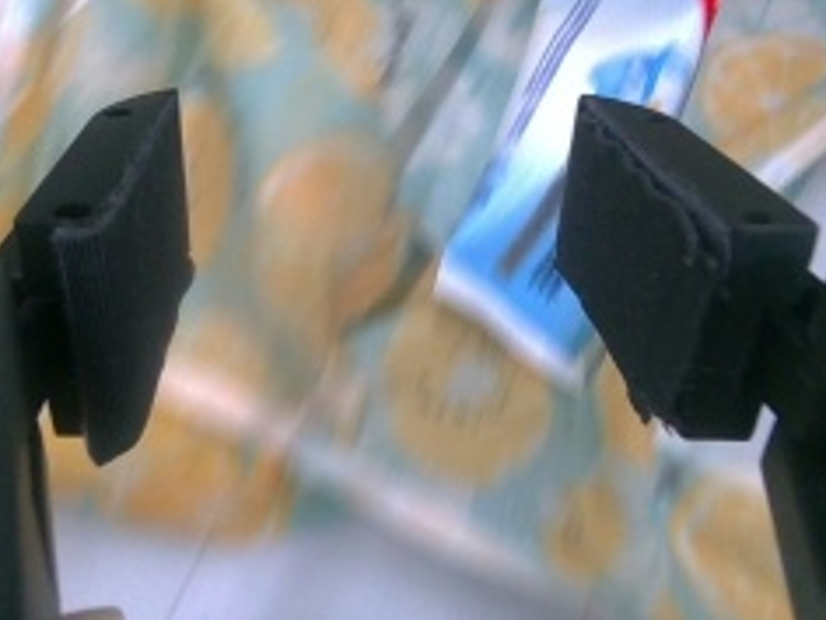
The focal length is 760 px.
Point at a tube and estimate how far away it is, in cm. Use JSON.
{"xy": [596, 33], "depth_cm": 20.5}
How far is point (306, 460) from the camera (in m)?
0.180
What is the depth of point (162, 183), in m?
0.099
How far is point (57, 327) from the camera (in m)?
0.081
